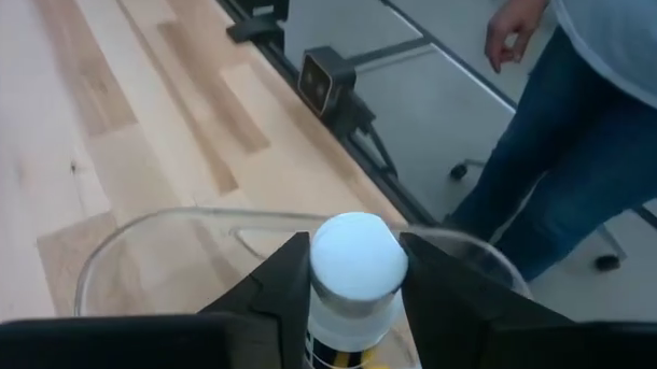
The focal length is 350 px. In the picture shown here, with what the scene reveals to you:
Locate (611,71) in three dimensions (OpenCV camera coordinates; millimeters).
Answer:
(437, -175, 531)

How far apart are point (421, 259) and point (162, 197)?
8.95 inches

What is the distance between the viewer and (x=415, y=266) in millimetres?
91

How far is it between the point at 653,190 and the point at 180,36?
2.541 ft

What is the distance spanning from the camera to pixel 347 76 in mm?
294

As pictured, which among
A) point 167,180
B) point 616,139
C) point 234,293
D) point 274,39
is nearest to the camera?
point 234,293

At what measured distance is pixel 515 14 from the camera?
59.3 centimetres

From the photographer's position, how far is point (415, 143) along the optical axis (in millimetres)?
1466

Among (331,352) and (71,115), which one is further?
(71,115)

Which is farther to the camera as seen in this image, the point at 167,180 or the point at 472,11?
the point at 472,11

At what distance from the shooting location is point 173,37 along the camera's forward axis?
0.370 meters

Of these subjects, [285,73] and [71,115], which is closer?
[71,115]

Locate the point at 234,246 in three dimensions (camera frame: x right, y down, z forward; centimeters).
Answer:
(-6.6, 4.4, 24.6)

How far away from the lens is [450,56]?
6.204 ft

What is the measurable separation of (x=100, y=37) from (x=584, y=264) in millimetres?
1513

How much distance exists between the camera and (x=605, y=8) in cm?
50.4

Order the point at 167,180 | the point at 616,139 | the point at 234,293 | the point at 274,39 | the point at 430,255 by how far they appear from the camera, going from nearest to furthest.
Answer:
1. the point at 234,293
2. the point at 430,255
3. the point at 167,180
4. the point at 274,39
5. the point at 616,139

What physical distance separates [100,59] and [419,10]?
2172 millimetres

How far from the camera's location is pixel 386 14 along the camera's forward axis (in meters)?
2.044

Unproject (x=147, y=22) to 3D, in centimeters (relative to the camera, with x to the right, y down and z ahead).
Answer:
(-19.6, -17.6, 37.7)

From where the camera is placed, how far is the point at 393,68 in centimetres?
174.8

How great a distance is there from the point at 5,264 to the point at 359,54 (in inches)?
68.69

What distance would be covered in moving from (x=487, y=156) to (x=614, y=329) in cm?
158.3
